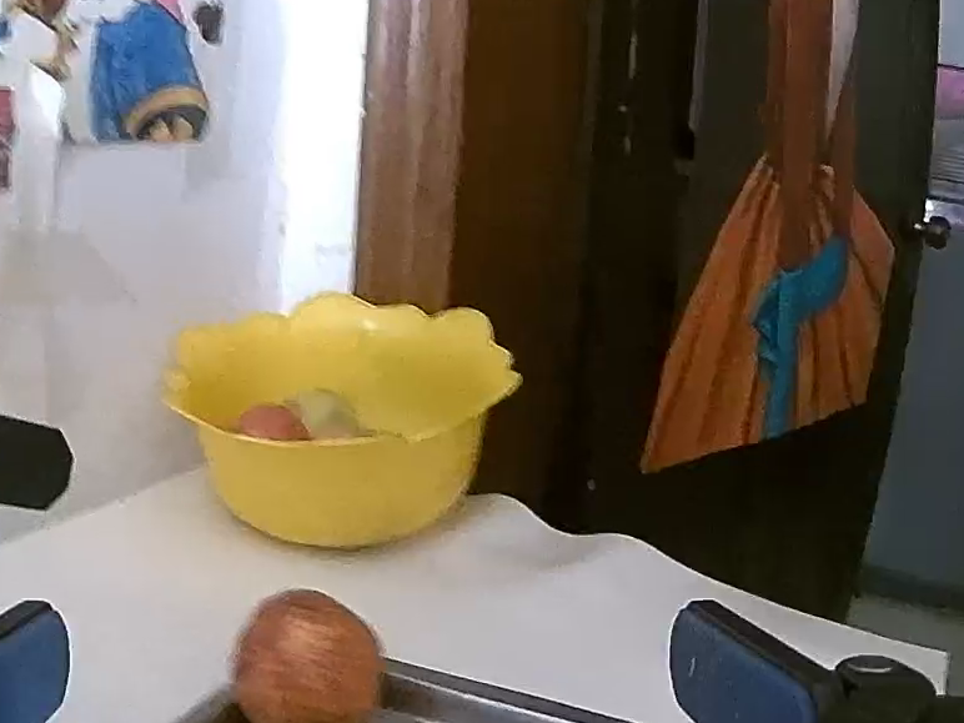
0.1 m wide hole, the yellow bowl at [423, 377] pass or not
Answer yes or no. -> no
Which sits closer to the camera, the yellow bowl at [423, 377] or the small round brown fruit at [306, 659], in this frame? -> The small round brown fruit is the nearer one.
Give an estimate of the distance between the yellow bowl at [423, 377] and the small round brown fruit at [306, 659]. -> Roughly 12 in.
